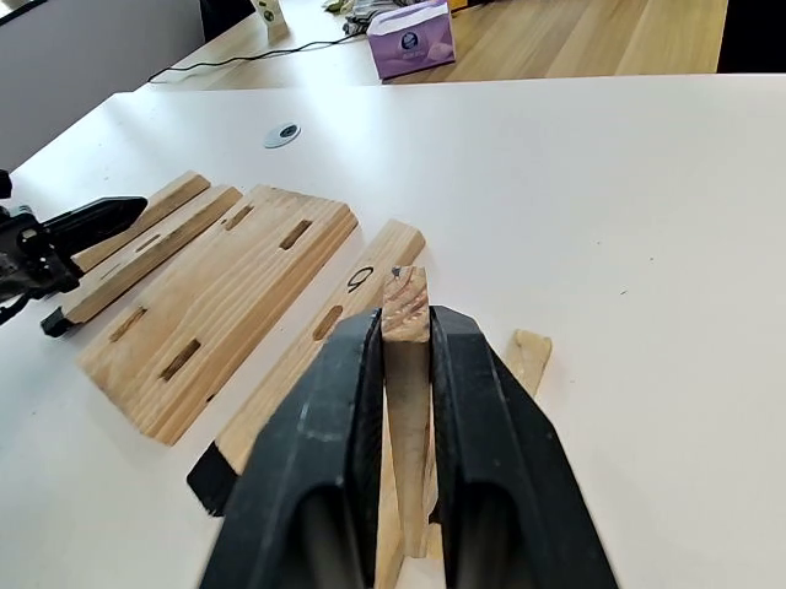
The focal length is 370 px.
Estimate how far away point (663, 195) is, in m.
0.279
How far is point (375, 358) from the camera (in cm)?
8.4
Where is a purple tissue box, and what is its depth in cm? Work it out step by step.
Position in the image: (410, 37)
Edge pixels: (372, 48), (451, 28)
Size in pixels = √((451 - 372)² + (48 - 28)²) = 81 px
True size ≈ 11.6 cm
Depth = focal length × true size / size in pixels = 370 × 11.6 / 81 = 53.0 cm
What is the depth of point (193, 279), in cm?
34.4
